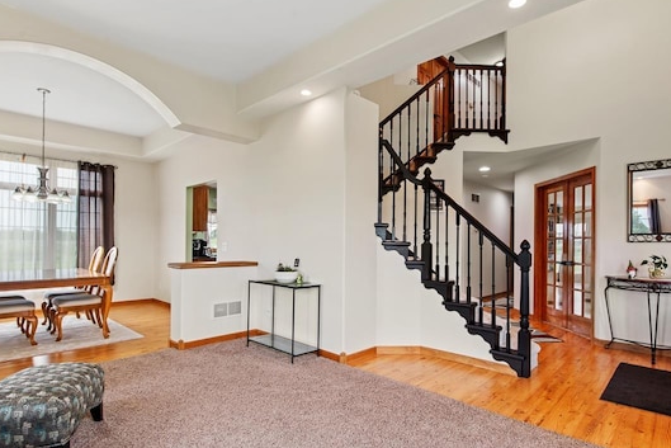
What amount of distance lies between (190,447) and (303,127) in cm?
323

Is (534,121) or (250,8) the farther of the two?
(534,121)

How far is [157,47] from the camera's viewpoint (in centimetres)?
377

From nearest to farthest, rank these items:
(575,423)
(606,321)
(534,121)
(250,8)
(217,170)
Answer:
1. (575,423)
2. (250,8)
3. (606,321)
4. (534,121)
5. (217,170)

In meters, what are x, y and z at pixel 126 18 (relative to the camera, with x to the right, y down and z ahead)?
(-1.74, -1.71, 3.31)

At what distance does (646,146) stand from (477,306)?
8.62ft

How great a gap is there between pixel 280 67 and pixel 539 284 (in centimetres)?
480

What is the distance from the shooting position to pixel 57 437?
6.20ft

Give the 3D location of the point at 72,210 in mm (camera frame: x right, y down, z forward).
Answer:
(-4426, -218, 6558)

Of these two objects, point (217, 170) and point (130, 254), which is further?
point (130, 254)

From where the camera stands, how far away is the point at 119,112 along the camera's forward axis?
561 centimetres

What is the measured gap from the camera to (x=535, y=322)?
5.37 meters

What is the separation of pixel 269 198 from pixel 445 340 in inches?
103

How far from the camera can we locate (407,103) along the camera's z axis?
5.45 metres

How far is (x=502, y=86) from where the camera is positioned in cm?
537

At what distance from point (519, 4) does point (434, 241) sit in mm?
3415

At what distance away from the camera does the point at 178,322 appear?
13.6 feet

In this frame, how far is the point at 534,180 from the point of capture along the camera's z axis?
5810mm

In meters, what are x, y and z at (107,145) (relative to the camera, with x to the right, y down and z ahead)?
(-3.83, -1.31, 6.57)

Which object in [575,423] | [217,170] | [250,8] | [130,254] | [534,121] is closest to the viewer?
[575,423]

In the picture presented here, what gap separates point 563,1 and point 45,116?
659 centimetres

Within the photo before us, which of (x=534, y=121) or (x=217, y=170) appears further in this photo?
(x=217, y=170)

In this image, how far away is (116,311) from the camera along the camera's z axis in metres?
6.51
